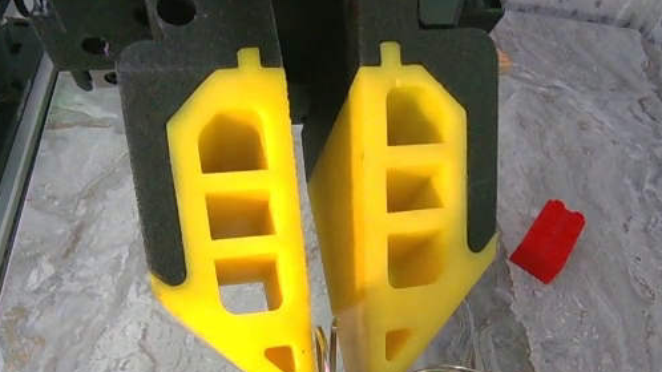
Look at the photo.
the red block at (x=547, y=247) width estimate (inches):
1.2
